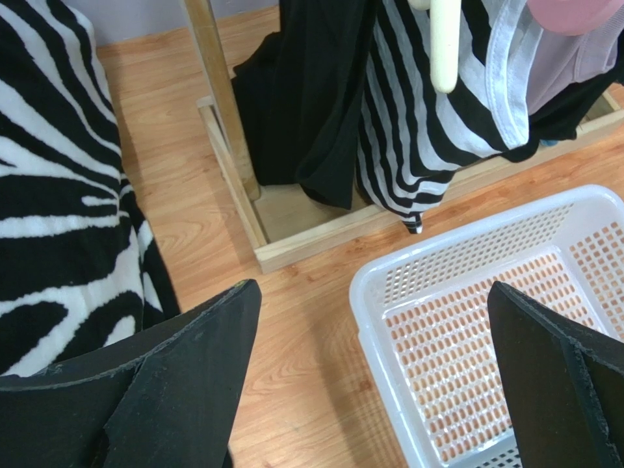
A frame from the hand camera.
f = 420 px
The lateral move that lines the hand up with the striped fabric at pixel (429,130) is 4.4 cm to the right.
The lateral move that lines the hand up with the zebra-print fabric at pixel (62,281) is 25.2 cm to the left.
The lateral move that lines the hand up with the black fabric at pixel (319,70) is 4.6 cm to the left.
